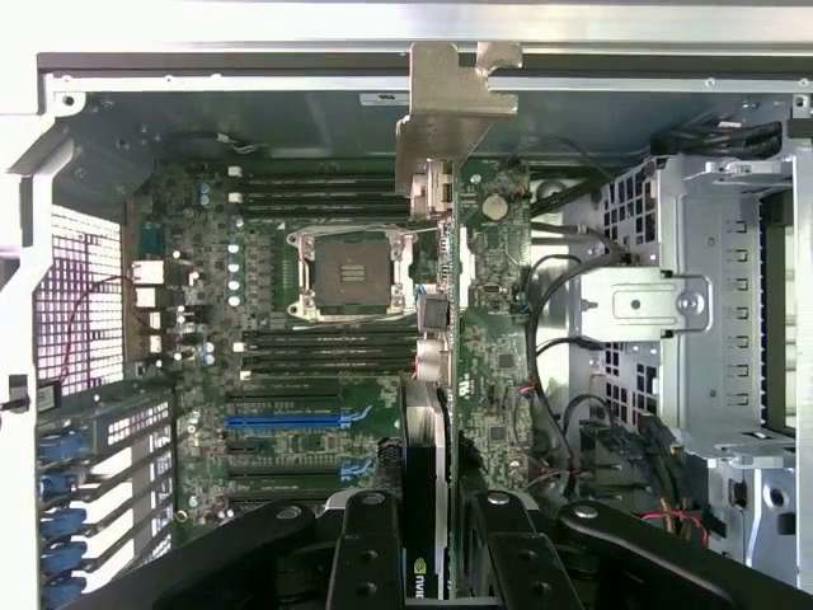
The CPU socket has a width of 8.6 cm.
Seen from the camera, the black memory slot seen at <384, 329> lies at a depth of 39.7 cm.
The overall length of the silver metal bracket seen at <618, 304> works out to 8.7 cm.
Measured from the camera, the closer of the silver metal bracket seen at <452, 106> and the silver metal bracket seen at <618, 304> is the silver metal bracket seen at <452, 106>.
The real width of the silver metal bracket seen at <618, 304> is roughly 4.8 cm.
